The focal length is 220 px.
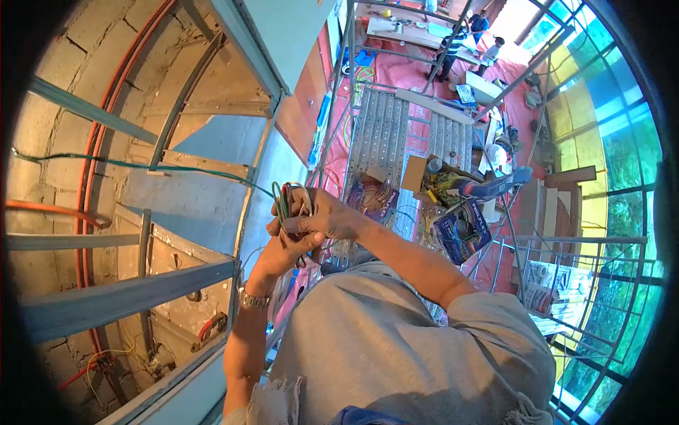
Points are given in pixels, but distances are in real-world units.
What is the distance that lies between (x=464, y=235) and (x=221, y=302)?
116.6 centimetres

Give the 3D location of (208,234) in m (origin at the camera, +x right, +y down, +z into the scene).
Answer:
(-1.036, 0.189, 1.474)

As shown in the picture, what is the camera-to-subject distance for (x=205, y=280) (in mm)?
379

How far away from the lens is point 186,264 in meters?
0.57

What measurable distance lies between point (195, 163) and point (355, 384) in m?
0.73

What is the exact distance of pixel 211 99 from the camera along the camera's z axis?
2.021 ft

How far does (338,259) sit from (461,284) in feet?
3.90

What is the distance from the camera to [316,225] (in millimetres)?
329

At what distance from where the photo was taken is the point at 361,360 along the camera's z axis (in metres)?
0.21

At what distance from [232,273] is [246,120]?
1484 mm

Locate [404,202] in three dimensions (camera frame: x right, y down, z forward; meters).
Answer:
(0.849, -0.114, 2.837)

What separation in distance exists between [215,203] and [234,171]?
41.77 inches

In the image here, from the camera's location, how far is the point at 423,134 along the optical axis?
4083mm

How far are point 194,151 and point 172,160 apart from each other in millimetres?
854

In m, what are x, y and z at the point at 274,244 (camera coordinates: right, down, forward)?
(-0.108, 0.055, 0.341)

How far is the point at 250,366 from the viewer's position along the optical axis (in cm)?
30.8

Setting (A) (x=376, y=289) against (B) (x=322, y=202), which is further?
(A) (x=376, y=289)

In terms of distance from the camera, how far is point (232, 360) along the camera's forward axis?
294mm

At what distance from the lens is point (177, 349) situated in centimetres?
53.5
